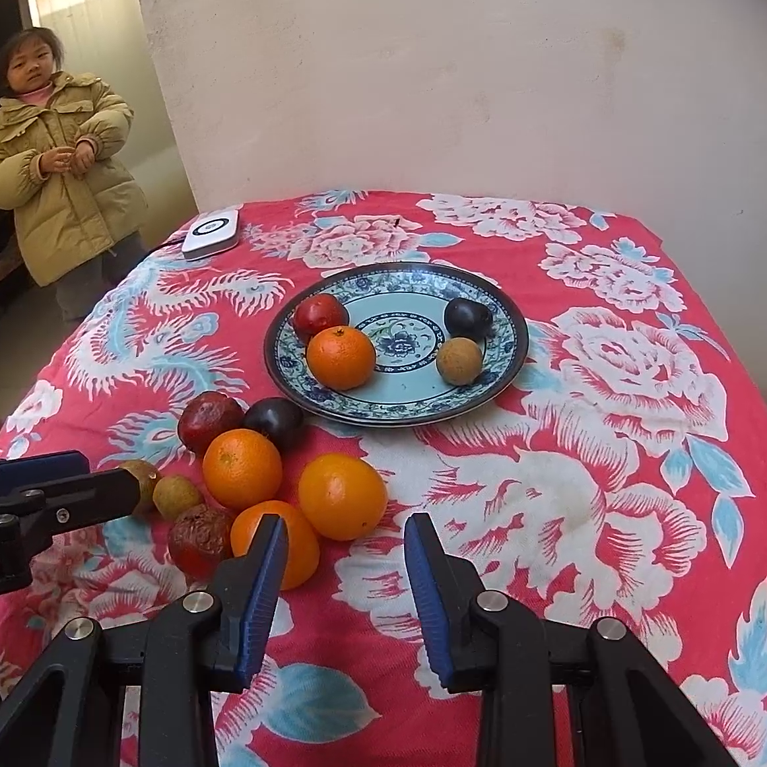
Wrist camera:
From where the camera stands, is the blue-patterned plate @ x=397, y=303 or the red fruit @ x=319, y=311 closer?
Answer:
the red fruit
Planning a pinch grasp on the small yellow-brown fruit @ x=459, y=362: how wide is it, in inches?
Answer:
approx. 0.9 inches
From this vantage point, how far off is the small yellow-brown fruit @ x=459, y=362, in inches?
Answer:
approx. 7.4 inches
